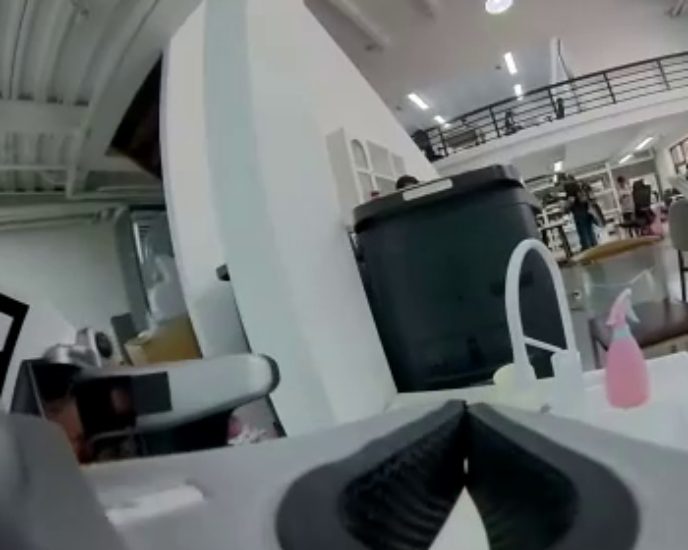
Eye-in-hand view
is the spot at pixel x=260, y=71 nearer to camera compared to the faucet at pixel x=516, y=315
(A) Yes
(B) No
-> B
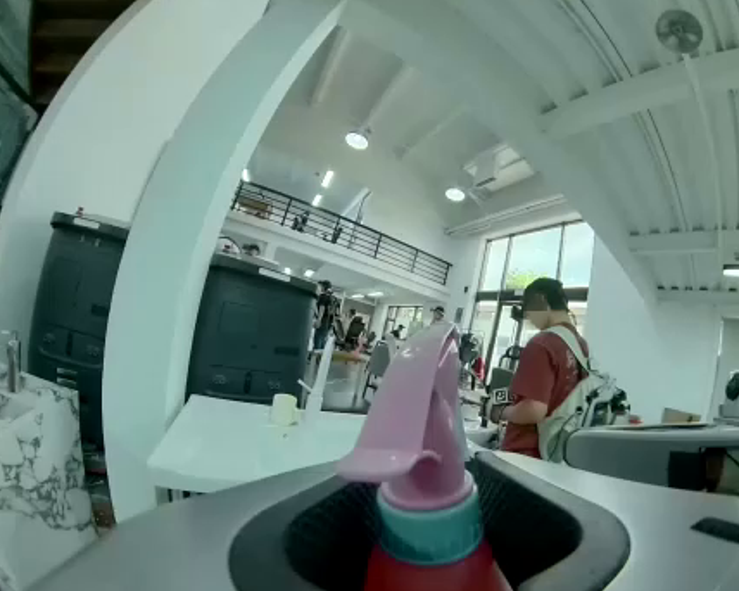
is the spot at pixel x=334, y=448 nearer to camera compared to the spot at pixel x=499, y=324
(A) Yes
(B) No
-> A
